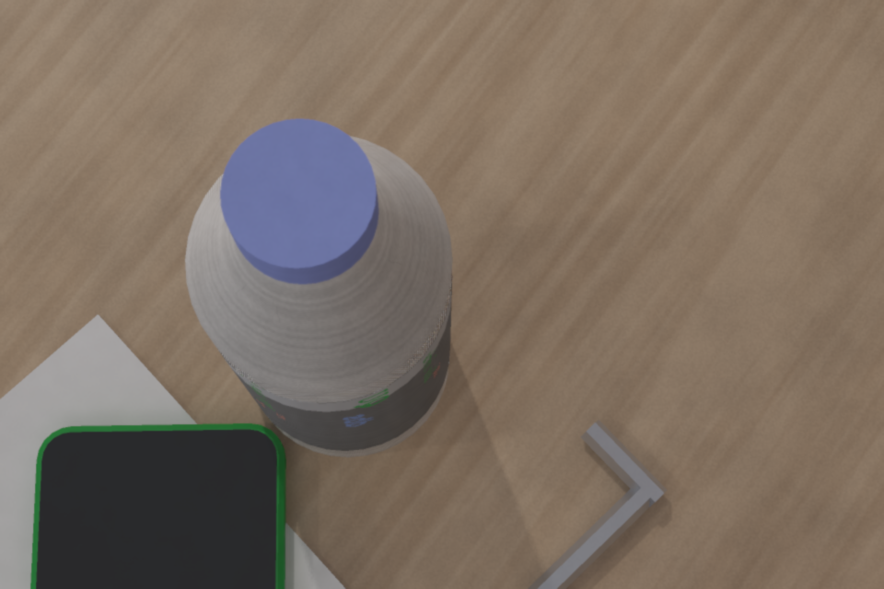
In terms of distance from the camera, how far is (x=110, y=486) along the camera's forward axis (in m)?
0.434

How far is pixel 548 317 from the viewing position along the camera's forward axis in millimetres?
456

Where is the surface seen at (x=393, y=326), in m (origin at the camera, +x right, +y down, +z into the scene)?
(-0.010, 0.007, 0.326)

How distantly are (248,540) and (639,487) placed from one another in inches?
4.46

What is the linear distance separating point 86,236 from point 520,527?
0.158m

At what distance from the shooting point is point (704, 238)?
0.461 meters

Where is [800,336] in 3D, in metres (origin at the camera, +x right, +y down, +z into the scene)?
(0.107, 0.013, 0.454)

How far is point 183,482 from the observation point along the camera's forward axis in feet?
1.425

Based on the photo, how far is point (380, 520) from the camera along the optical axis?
17.39 inches

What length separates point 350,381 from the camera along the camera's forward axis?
0.332 meters

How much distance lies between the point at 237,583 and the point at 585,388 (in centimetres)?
11.6

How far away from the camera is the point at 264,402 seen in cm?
38.1

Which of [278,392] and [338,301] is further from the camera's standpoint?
[278,392]

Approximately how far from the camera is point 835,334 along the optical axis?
454 millimetres

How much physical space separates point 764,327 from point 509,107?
10.3 cm

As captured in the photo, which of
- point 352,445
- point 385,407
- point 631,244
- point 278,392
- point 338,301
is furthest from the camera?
point 631,244

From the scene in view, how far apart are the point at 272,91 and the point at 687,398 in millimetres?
159

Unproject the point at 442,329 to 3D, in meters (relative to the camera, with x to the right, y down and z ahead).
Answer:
(0.000, 0.008, 0.360)

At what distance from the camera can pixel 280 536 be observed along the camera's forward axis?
1.417 ft

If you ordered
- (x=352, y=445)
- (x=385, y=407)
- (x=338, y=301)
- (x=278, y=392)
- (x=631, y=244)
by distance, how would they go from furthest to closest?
(x=631, y=244) > (x=352, y=445) > (x=385, y=407) > (x=278, y=392) > (x=338, y=301)

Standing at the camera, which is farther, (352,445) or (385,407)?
(352,445)
